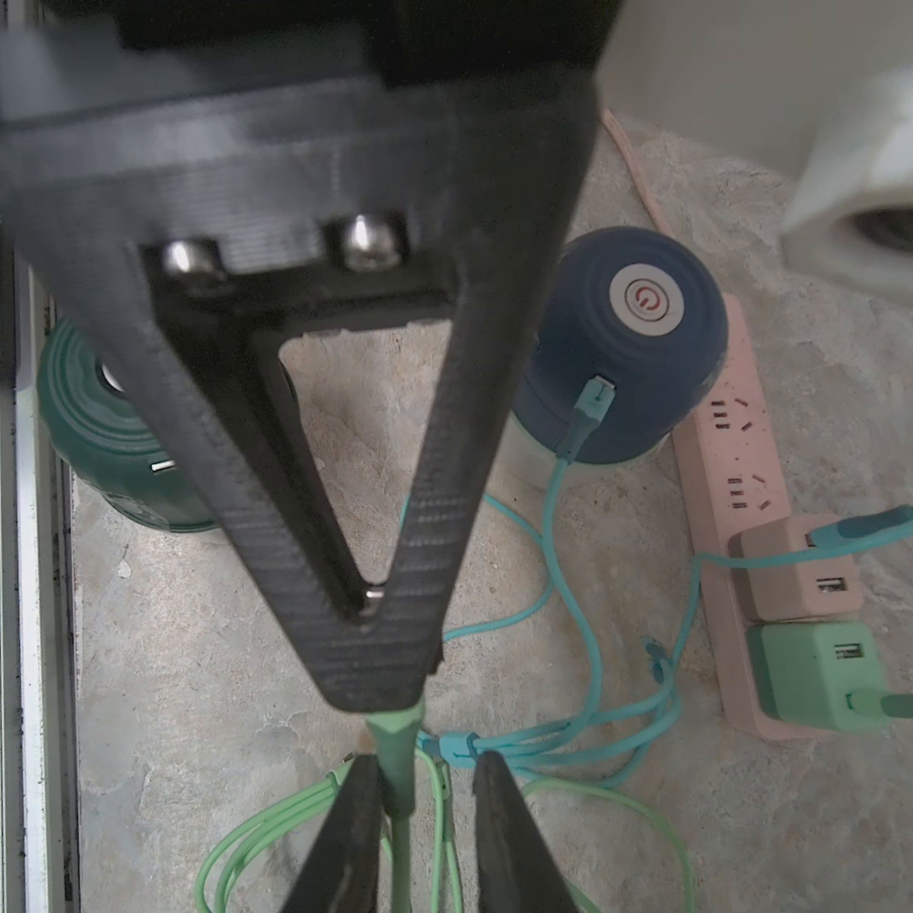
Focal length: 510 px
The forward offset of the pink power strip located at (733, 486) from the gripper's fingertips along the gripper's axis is 0.188 metres.
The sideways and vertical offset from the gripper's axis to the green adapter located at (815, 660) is 0.164 metres to the right and 0.071 metres down.
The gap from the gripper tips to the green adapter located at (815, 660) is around 0.206 metres.
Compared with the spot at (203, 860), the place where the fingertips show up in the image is higher.
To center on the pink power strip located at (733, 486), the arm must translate right.
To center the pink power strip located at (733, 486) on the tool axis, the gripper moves 0.167 metres to the right and 0.038 metres down.
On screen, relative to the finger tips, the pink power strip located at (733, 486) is higher.
